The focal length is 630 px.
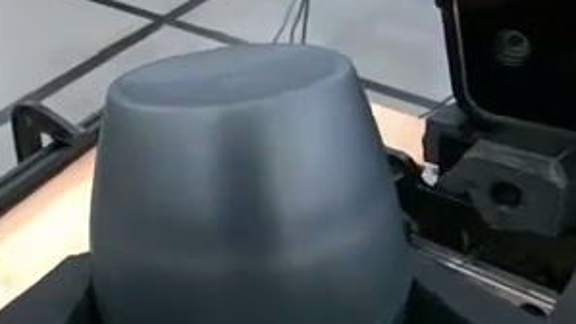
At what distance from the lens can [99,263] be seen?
83 mm

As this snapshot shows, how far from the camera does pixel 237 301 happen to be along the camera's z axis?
7.6 cm

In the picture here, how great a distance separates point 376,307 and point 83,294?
0.129ft

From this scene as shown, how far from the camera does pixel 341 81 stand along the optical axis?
0.275 feet

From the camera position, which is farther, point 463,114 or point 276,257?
point 463,114

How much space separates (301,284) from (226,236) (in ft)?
0.04

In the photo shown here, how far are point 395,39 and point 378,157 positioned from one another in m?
2.80

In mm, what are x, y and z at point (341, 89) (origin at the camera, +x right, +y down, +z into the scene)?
(7, -9, 83)

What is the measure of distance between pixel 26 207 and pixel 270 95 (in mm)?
465

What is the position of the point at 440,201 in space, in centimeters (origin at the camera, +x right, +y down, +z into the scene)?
(3.5, 0.9, 15.6)

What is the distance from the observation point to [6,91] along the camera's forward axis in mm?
2136

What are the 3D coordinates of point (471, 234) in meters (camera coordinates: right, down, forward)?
(0.043, 0.017, 0.156)

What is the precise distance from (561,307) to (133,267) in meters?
0.08

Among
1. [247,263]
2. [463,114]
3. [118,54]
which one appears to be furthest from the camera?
[118,54]

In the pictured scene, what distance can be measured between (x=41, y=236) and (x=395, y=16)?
2.73 m

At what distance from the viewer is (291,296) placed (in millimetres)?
77

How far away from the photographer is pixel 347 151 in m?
0.08

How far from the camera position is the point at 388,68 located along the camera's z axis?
2.59 m

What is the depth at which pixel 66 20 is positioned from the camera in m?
2.64

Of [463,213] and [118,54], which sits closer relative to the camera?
[463,213]

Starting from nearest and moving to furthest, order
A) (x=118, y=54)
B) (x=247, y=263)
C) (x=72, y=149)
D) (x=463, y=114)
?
1. (x=247, y=263)
2. (x=463, y=114)
3. (x=72, y=149)
4. (x=118, y=54)

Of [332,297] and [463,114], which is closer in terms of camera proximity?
[332,297]

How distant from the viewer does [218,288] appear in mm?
76
